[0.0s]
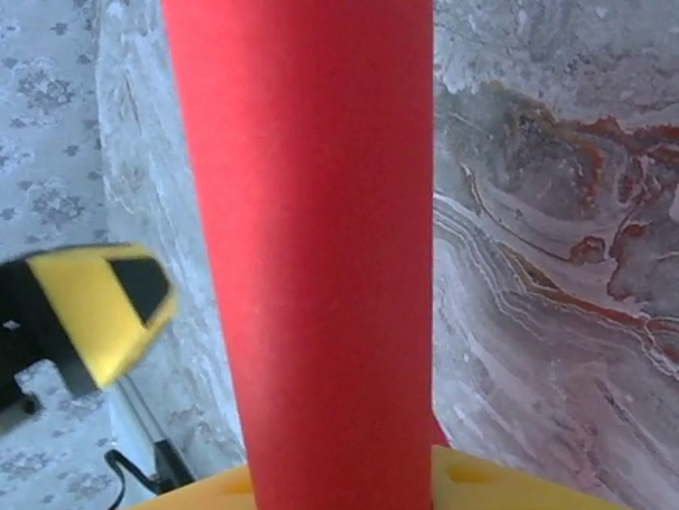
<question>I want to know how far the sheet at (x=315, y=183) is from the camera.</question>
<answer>4.3 cm</answer>
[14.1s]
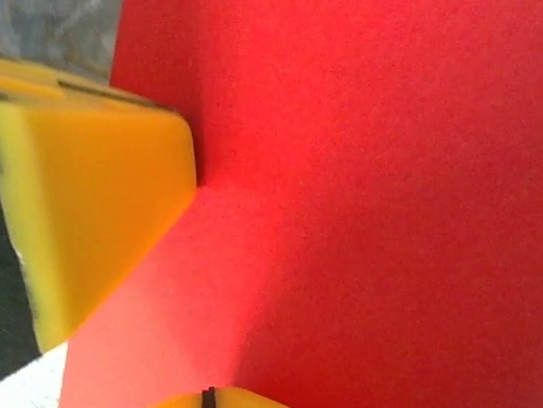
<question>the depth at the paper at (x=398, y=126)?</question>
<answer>7.8 cm</answer>
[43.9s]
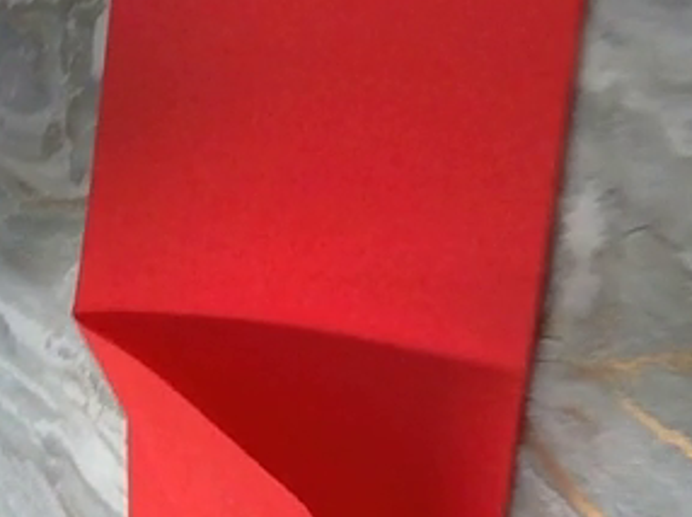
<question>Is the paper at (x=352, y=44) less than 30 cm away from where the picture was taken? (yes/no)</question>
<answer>yes</answer>
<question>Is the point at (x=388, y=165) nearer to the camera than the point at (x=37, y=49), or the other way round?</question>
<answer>the point at (x=388, y=165)</answer>
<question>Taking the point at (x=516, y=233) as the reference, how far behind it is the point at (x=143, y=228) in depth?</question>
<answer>5.9 cm</answer>
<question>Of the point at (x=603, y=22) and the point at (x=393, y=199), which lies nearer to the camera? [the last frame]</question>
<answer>the point at (x=603, y=22)</answer>
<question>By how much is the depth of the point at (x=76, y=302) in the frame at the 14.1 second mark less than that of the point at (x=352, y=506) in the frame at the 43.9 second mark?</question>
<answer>7.8 cm</answer>
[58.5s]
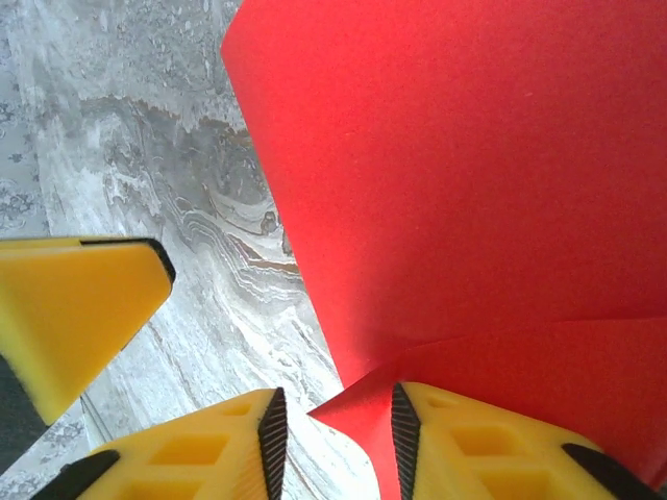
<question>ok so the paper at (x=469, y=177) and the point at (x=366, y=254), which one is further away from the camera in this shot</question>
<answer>the point at (x=366, y=254)</answer>
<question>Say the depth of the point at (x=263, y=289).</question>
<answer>13.8 cm</answer>
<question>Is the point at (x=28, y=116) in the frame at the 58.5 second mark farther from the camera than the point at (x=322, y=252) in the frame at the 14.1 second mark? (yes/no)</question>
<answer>yes</answer>
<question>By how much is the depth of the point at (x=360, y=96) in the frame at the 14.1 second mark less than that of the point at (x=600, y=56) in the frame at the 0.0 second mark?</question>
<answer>5.3 cm</answer>
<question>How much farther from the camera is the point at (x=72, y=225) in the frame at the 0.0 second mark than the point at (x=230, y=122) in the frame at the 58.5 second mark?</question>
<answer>46.8 cm</answer>
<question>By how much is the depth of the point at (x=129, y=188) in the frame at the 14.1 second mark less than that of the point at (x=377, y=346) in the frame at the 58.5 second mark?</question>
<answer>2.1 cm</answer>
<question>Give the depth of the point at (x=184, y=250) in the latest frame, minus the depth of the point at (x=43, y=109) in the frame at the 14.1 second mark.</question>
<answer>12.0 cm</answer>
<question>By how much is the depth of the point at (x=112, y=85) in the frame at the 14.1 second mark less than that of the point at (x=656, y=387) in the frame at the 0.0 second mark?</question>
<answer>3.2 cm</answer>
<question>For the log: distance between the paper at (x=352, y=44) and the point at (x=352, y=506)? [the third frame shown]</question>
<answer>7.3 cm</answer>
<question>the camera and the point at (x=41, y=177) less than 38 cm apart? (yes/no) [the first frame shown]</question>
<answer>no</answer>
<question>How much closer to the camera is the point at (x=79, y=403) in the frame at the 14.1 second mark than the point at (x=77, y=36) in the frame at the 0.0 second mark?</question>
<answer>41.9 cm</answer>
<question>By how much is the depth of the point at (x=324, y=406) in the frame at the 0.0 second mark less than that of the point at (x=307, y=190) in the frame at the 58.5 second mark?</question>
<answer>6.0 cm</answer>
